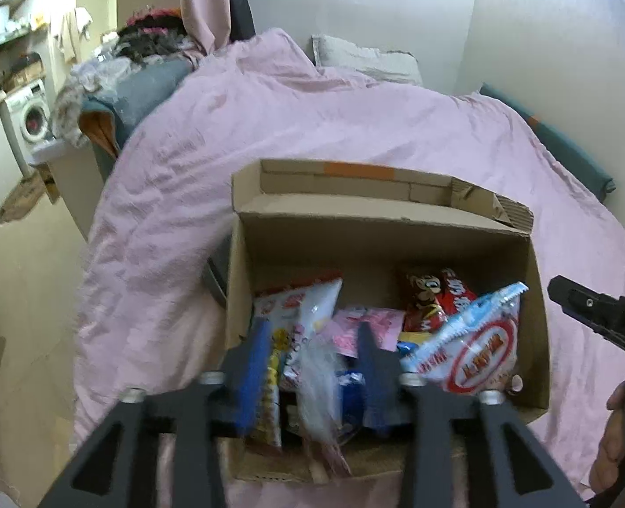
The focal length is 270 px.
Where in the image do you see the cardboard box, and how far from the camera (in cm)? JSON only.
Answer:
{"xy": [388, 240], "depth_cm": 22.2}

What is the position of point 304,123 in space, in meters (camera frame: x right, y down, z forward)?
(-0.019, -0.322, 0.614)

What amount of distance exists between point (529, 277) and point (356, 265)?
0.18m

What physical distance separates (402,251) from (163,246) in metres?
0.28

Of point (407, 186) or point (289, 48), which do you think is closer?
point (407, 186)

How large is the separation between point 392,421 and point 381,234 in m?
0.16

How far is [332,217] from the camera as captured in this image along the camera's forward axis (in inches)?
7.42

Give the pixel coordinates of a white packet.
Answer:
(318,385)

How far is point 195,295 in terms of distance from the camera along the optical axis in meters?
0.28

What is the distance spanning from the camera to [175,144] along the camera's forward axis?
1.174ft

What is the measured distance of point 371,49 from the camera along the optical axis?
46.44 inches

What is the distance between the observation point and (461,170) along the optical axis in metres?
0.54

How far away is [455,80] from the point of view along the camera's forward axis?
1342 mm

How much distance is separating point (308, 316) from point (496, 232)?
182 mm

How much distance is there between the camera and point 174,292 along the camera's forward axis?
0.914ft

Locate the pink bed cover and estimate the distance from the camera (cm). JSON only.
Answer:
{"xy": [353, 122], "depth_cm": 67.0}

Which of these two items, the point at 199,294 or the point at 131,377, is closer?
the point at 131,377

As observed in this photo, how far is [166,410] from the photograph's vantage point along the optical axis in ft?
0.21

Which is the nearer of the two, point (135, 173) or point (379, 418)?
point (379, 418)

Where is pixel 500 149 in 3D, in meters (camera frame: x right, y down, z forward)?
(0.621, -0.350, 0.689)
